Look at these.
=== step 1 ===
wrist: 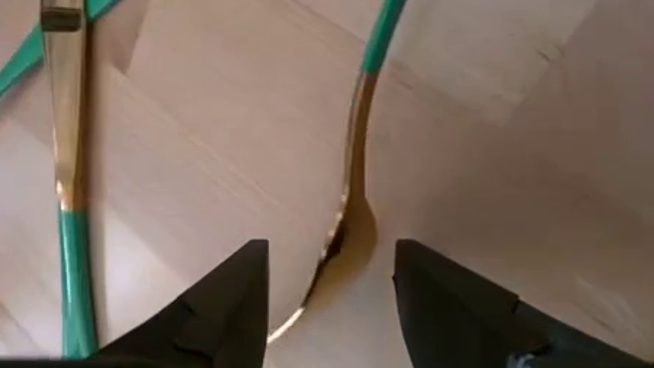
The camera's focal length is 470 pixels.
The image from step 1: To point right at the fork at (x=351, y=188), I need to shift 0.4 centimeters to the right and 1.1 centimeters up.
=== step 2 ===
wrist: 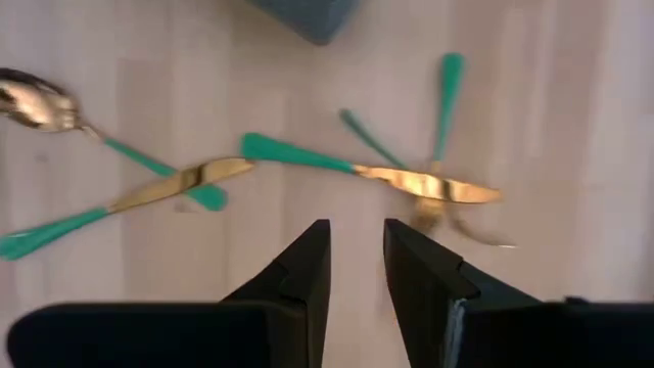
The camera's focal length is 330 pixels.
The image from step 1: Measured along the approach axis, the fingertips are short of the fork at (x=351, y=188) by 1.6 centimeters.
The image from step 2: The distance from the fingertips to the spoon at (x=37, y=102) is 30.2 centimeters.
